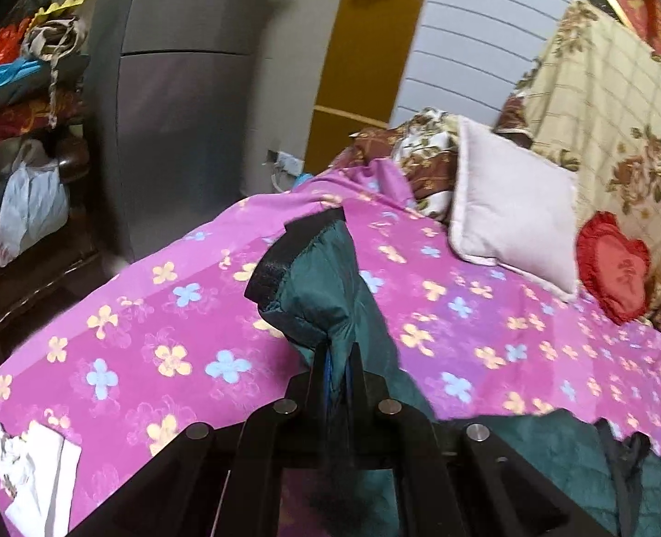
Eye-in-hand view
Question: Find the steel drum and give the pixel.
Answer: No steel drum in view, so I can't say.

Question: Which sits further from the lens, the point at <446, 443> or the point at <534, 476>?
Answer: That would be the point at <446, 443>.

Question: What distance is there between the point at <530, 407> and the grey cabinet at <177, 107>, in inches?
Answer: I'd say 43.4 inches.

